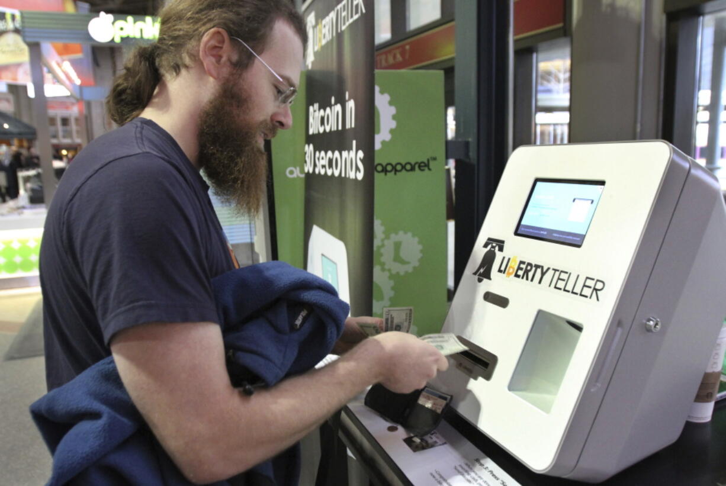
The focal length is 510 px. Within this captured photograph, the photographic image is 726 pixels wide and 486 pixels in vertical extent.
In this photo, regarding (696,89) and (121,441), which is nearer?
(121,441)

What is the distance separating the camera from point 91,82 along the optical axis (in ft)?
38.8

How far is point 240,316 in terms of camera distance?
775mm

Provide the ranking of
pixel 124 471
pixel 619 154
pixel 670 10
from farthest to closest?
pixel 670 10
pixel 619 154
pixel 124 471

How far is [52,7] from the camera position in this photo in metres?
8.59

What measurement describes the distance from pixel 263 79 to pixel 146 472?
0.68 meters

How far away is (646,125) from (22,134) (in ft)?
24.3

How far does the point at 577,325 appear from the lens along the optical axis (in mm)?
987

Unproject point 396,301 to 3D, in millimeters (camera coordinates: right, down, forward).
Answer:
(112, 194, 1722)

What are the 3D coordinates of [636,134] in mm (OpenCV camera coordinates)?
(1406, -558, 2650)

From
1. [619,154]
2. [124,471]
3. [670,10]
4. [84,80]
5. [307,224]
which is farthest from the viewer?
[84,80]

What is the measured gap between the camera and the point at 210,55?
917 mm

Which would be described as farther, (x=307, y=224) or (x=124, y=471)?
(x=307, y=224)

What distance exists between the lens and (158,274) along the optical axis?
656 millimetres

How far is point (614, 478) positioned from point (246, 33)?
1007 mm

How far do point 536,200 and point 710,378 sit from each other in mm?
467

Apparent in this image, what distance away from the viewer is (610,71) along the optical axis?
2676 millimetres

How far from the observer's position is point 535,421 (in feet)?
2.74

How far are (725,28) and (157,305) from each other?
3.13 meters

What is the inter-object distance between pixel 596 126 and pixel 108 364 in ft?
8.97

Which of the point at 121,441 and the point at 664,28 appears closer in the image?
the point at 121,441

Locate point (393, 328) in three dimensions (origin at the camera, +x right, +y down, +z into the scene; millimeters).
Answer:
(68, 190, 1146)

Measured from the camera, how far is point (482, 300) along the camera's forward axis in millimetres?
1052
